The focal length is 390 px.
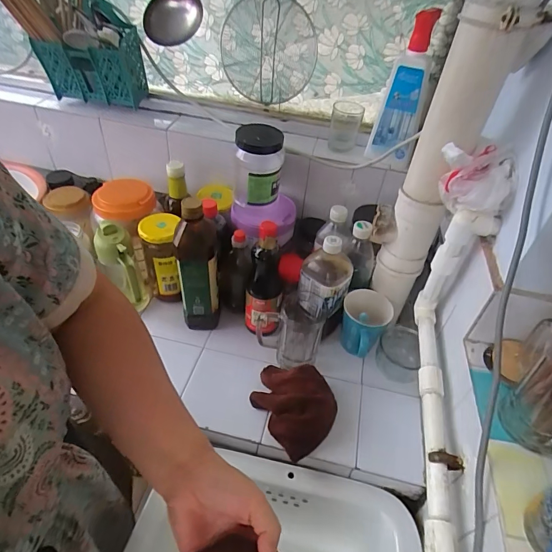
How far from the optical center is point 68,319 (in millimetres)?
351

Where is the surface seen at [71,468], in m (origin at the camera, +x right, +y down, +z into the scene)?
(-0.219, 0.207, 0.415)

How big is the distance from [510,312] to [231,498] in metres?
0.412

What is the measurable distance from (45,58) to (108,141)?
7.01 inches

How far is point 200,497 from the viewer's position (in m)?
0.339

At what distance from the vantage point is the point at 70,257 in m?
0.344

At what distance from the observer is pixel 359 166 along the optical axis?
70.4 cm

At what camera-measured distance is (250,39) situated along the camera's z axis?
707 millimetres

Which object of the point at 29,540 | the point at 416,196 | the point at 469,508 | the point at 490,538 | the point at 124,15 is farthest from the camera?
the point at 124,15

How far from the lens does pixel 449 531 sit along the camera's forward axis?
42.5 centimetres

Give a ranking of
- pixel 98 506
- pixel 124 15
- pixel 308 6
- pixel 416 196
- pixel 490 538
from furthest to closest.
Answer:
pixel 124 15 → pixel 308 6 → pixel 416 196 → pixel 98 506 → pixel 490 538

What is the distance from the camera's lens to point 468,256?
22.32 inches

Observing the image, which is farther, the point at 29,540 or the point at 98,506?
the point at 98,506

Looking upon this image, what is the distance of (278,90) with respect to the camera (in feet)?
2.473

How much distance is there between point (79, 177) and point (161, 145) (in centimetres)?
24.1

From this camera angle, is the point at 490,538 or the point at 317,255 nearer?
the point at 490,538

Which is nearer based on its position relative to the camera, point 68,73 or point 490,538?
point 490,538

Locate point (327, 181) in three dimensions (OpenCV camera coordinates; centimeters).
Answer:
(10.0, -18.3, 75.2)

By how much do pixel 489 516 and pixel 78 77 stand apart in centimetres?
96.0

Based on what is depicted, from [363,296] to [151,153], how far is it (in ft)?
1.730

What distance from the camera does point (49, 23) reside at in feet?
2.208

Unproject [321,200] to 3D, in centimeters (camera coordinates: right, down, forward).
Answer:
(9.3, -15.2, 78.2)

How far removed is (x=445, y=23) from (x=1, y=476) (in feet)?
2.656
